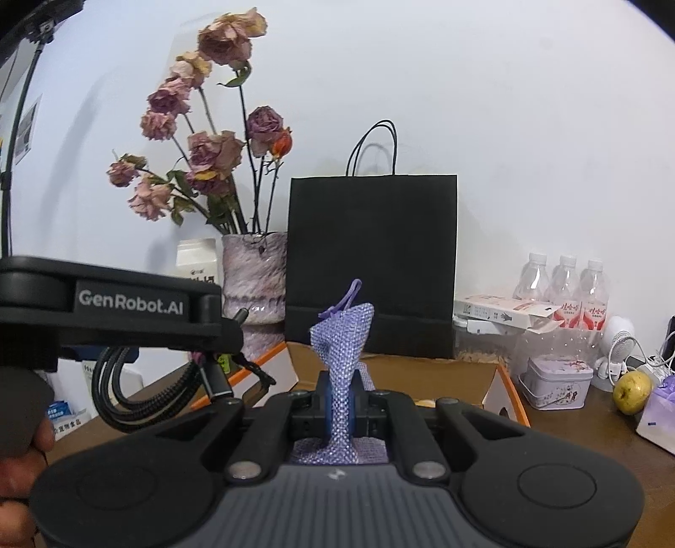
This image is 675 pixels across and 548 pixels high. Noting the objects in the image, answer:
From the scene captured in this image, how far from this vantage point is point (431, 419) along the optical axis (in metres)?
0.08

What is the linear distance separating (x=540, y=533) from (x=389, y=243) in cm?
40.5

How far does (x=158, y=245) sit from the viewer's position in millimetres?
670

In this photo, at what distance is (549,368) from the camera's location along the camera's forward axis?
37.9 cm

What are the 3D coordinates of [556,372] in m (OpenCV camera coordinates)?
(0.314, 0.099, 0.364)

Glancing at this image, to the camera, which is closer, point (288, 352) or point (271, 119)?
point (271, 119)

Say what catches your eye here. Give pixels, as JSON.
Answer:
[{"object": "lilac mesh pouch", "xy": [344, 337]}]

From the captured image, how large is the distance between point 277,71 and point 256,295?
467 mm

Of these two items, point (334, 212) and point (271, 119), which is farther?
point (334, 212)

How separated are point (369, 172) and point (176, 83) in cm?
35.0

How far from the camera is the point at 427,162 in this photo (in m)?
0.48

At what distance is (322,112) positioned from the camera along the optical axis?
50.5cm

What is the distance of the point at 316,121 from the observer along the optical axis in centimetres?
51.2

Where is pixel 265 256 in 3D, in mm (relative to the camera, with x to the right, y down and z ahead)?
(-112, -74, 472)

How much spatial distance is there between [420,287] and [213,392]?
33.5cm

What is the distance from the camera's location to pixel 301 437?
8.8 centimetres

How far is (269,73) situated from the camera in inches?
20.07
